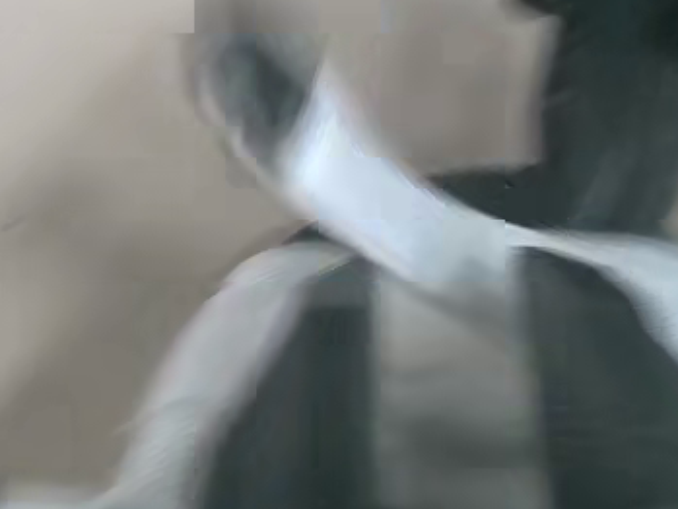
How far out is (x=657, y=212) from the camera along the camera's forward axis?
0.142 metres

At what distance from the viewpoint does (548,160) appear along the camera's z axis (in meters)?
0.148

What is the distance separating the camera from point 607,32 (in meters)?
0.148

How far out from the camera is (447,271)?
0.096 metres

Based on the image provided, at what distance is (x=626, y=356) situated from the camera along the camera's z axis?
7.2 cm

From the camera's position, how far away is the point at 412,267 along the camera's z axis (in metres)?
0.098

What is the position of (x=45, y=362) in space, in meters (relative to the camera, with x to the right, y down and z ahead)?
(-0.062, 0.023, 0.166)

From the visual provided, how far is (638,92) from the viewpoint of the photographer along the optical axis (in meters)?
0.144

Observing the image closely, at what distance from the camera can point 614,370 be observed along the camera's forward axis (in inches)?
2.76

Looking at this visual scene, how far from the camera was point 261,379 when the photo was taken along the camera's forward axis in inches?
2.81
